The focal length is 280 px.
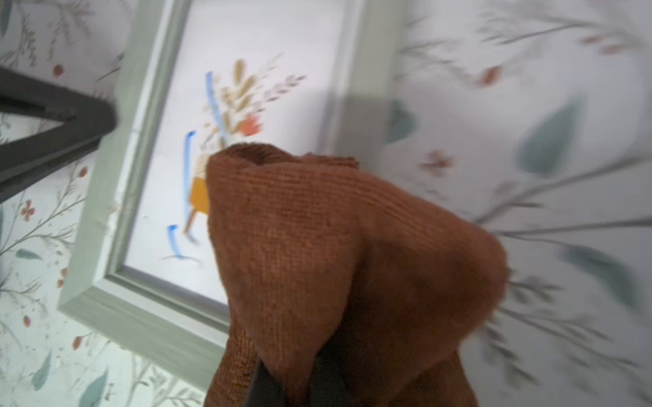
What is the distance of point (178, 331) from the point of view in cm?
13.5

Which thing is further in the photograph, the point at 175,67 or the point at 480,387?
the point at 175,67

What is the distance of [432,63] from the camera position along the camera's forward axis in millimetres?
124

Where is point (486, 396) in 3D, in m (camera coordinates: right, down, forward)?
(0.056, 0.064, 0.112)

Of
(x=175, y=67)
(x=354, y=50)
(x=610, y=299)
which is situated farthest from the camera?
(x=175, y=67)

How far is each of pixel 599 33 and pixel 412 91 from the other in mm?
65

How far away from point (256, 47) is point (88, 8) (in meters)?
0.152

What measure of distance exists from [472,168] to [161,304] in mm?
154

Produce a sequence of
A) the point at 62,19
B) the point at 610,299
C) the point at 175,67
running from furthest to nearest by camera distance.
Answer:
the point at 62,19 → the point at 175,67 → the point at 610,299

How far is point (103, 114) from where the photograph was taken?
0.136 m

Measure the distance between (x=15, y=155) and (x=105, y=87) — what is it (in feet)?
0.280

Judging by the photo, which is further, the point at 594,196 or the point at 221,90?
the point at 221,90

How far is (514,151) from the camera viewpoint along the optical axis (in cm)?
11.5

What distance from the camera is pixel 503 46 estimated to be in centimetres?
11.9

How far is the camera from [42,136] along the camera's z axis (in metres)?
0.114

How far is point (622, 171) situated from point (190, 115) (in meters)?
0.185

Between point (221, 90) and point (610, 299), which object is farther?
point (221, 90)

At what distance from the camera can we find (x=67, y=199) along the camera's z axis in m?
0.172

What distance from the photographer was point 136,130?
0.143 meters

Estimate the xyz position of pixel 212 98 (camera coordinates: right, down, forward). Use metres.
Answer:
(-0.063, -0.054, 0.148)

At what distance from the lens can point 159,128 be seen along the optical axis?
15.4 cm

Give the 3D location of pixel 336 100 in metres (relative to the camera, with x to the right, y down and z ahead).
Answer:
(0.004, -0.046, 0.133)

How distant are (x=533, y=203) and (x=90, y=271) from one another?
20.5 centimetres
